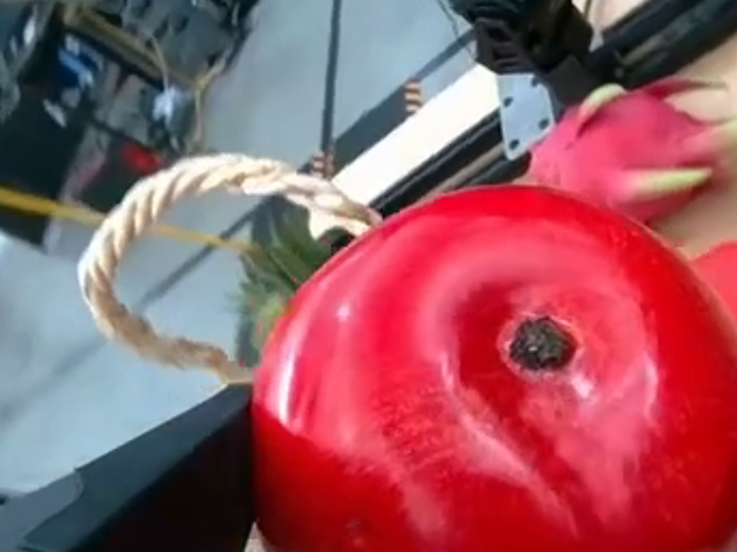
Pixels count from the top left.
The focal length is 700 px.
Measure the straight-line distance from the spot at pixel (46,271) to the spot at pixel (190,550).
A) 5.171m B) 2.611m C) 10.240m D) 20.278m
A
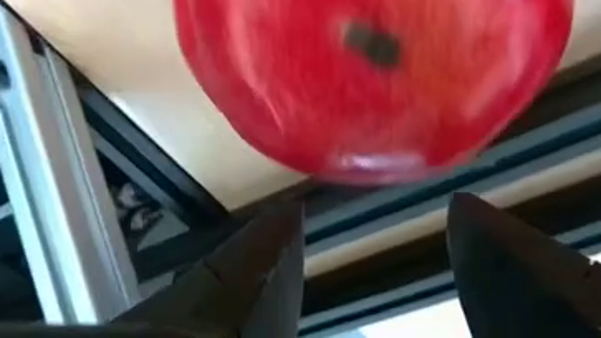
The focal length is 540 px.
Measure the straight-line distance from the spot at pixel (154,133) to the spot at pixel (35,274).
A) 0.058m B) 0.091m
A
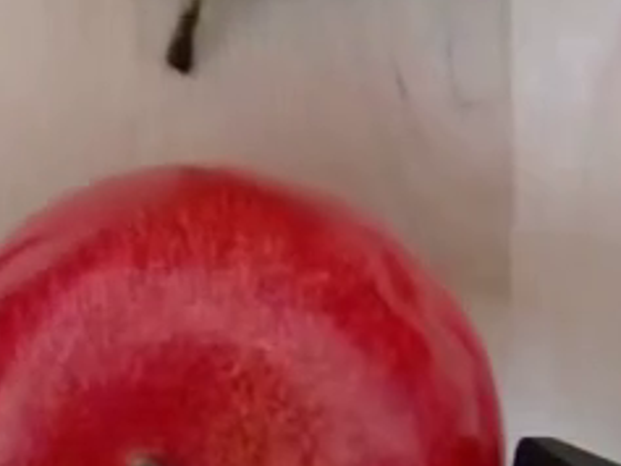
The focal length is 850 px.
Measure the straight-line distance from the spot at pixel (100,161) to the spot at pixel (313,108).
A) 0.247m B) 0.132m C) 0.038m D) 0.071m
C
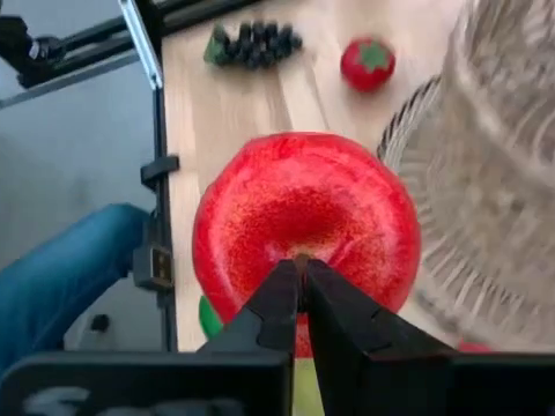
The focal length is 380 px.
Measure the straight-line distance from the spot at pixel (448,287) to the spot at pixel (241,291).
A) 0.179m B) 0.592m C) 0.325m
C
